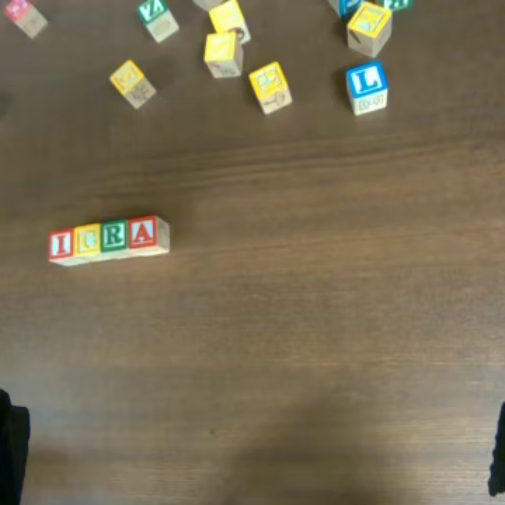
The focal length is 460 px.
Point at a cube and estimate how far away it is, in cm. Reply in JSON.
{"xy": [223, 51], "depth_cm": 45.8}
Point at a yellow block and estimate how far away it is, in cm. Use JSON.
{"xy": [368, 23], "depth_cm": 42.0}
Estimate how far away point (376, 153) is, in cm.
42.2
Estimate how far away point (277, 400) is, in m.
0.397
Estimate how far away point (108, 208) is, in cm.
48.7
